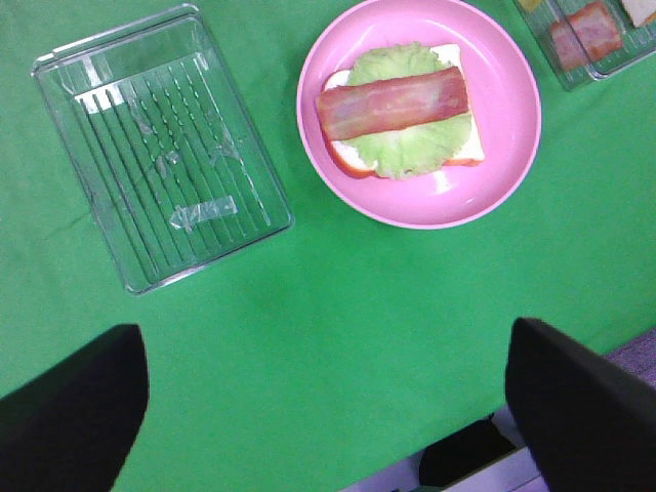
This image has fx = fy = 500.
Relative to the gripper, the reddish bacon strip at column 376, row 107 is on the right.
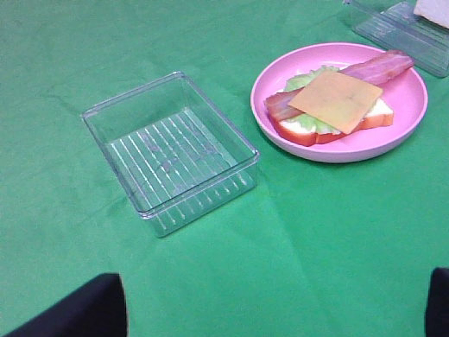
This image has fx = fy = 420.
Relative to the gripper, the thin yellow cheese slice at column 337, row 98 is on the right.
